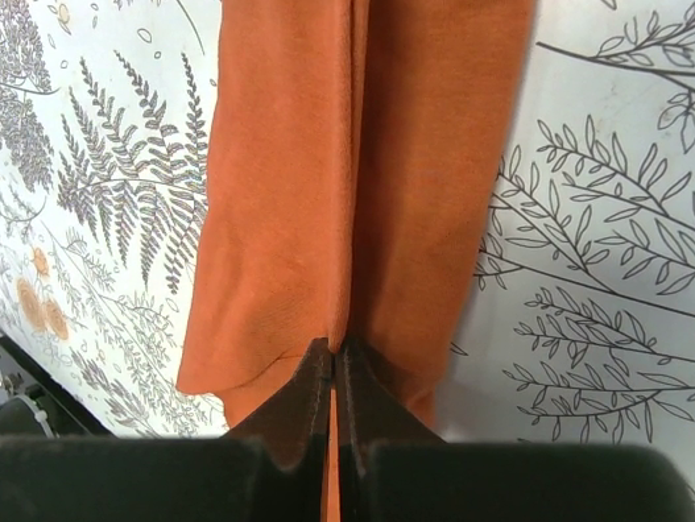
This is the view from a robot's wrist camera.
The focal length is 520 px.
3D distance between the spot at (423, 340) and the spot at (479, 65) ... 7.0 cm
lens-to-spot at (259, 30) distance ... 14.4 cm
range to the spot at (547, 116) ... 11.0 cm
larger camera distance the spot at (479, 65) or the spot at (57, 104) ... The spot at (57, 104)
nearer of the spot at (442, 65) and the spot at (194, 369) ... The spot at (442, 65)
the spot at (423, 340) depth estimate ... 14.1 cm
